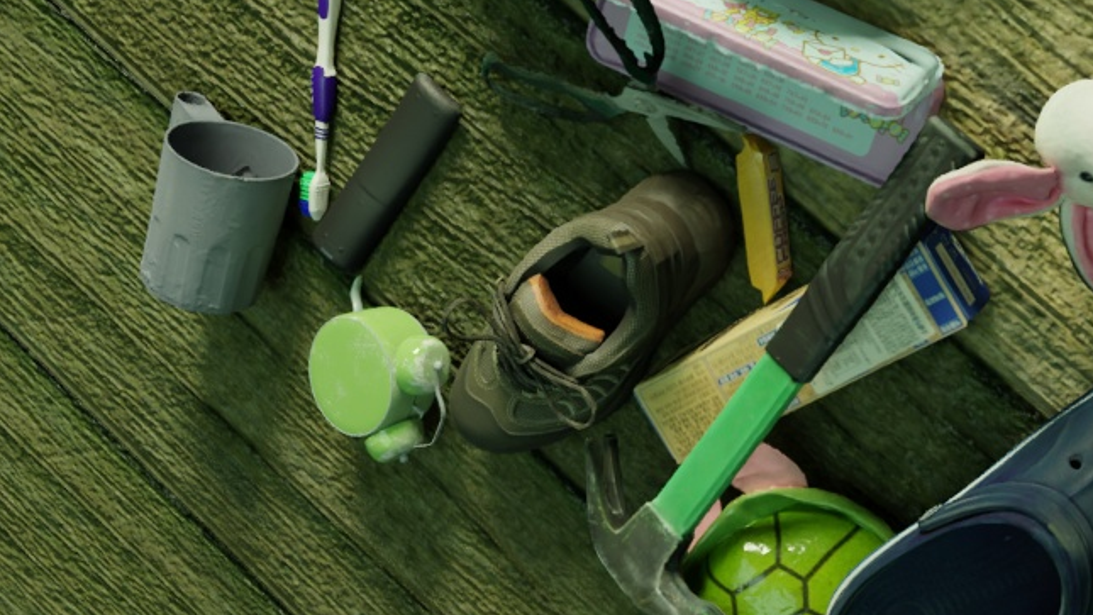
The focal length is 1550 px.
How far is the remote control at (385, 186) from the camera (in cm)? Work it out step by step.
Edges: (446, 90), (326, 261)
True span parallel to the image plane: about 13.4 cm
Apparent span = sqrt((446 - 326)^2 + (261 - 90)^2) = 209 px
Distance from the camera = focal length * true span / apparent span = 1550 * 13.4 / 209 = 99.4 cm
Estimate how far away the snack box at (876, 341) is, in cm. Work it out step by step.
Edges: (649, 422), (973, 262)
True span parallel to the image plane: about 20.5 cm
Apparent span = sqrt((973 - 649)^2 + (422 - 262)^2) = 361 px
Distance from the camera = focal length * true span / apparent span = 1550 * 20.5 / 361 = 88.0 cm
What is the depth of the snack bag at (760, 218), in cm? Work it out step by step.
Edges: (749, 132), (768, 304)
True span parallel to the image plane: about 9.9 cm
Apparent span = sqrt((768 - 749)^2 + (304 - 132)^2) = 173 px
Distance from the camera = focal length * true span / apparent span = 1550 * 9.9 / 173 = 88.7 cm
